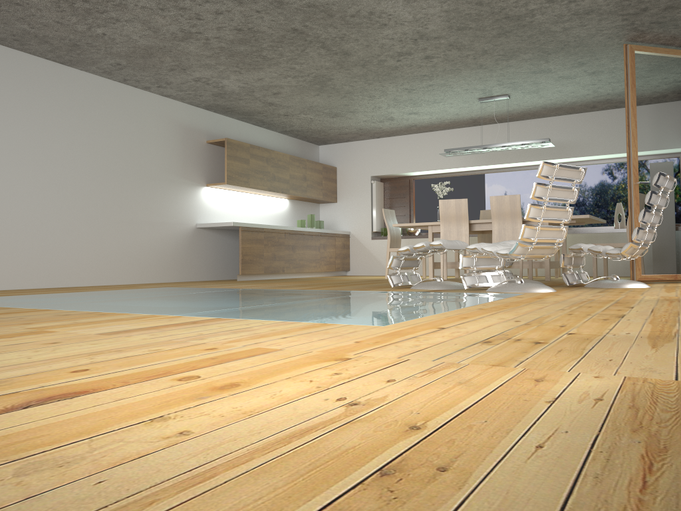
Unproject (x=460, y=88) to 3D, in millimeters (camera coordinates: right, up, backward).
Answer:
(1532, 1909, -7522)

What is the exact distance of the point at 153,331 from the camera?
2143 millimetres

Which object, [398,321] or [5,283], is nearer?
[398,321]

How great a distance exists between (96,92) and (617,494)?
7.26 metres

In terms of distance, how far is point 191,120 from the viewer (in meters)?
8.22

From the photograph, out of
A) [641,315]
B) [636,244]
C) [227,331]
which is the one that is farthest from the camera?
[636,244]

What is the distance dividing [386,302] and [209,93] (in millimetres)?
5076

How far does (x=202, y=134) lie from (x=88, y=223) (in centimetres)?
230

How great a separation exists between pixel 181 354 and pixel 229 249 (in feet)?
24.1

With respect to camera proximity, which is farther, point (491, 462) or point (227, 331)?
point (227, 331)

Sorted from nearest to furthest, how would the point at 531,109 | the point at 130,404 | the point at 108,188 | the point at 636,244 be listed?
the point at 130,404 < the point at 636,244 < the point at 108,188 < the point at 531,109

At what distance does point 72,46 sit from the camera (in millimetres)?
5951

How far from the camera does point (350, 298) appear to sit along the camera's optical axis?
3986mm

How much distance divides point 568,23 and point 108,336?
5.11 m

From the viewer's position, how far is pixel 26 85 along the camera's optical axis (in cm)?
613

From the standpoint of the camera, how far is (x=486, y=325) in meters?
2.24

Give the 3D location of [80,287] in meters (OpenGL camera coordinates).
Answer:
(-2.84, -0.54, -6.45)

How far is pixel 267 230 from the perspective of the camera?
338 inches

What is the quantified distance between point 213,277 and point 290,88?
292 cm

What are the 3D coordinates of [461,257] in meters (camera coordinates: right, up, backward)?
(1.01, -0.16, -4.92)

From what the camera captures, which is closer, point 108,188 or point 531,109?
point 108,188

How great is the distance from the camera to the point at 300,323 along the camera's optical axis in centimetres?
237

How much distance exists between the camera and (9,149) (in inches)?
234
